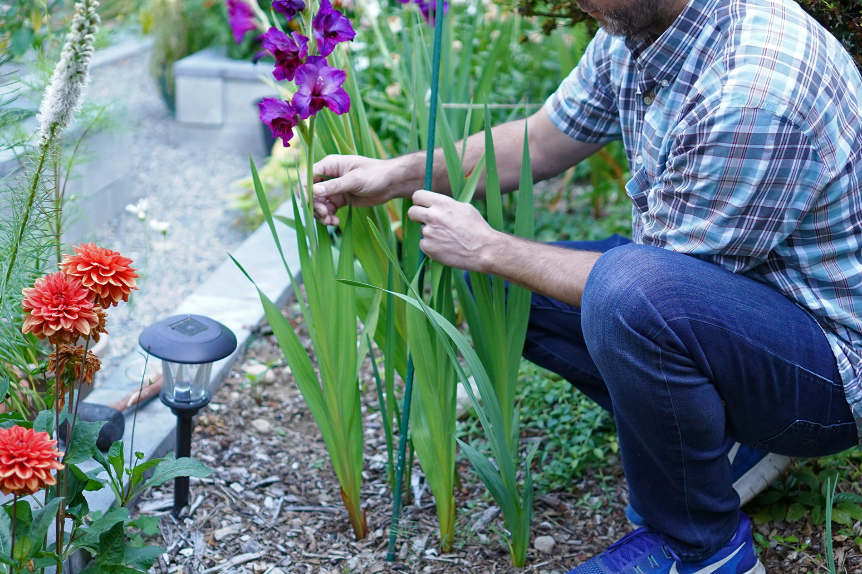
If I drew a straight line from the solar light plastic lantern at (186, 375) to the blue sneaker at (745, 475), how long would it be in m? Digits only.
0.79
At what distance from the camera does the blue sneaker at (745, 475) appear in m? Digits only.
1.60
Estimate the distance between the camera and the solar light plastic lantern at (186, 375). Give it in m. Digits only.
1.53
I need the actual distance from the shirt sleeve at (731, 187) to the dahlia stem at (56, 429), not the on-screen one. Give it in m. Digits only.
0.82
